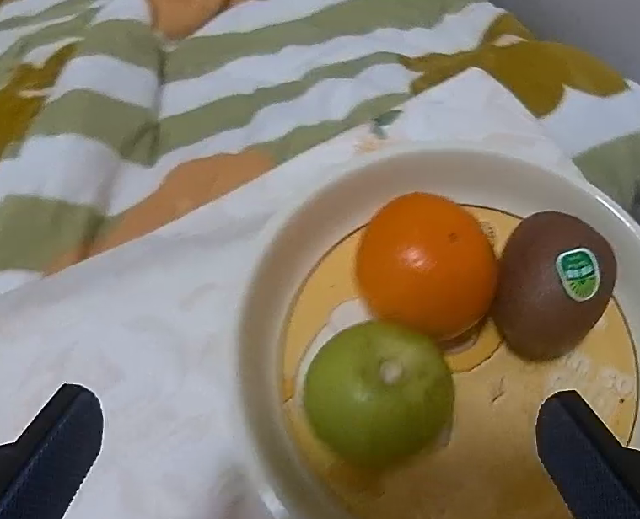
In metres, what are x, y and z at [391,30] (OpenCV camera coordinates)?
(0.093, -0.297, 0.624)

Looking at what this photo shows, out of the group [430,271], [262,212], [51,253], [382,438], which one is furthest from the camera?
[51,253]

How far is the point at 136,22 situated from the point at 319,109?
0.29 meters

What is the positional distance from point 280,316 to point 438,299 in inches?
2.67

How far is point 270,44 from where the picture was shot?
628 millimetres

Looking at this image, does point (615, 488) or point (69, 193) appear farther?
point (69, 193)

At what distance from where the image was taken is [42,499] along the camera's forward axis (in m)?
0.08

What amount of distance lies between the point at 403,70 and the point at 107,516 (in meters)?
0.49

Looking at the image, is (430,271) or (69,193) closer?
(430,271)

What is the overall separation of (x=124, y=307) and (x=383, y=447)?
0.14m

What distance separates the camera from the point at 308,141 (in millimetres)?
466

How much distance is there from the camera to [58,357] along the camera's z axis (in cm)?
21.8

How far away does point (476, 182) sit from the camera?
242mm

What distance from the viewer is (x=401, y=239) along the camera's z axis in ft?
0.61

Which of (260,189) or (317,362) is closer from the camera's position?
(317,362)

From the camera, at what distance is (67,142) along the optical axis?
0.45 metres

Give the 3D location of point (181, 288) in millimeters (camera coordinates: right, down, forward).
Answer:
(-65, 14, 238)

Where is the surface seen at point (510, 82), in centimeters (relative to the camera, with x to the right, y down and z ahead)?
(18.0, -16.7, 44.6)

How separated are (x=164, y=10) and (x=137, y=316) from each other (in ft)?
1.79

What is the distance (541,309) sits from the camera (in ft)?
0.61

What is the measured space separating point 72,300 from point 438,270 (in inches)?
6.83

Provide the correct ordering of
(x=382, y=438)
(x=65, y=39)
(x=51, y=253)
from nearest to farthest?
(x=382, y=438) → (x=51, y=253) → (x=65, y=39)

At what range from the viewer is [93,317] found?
0.23 metres
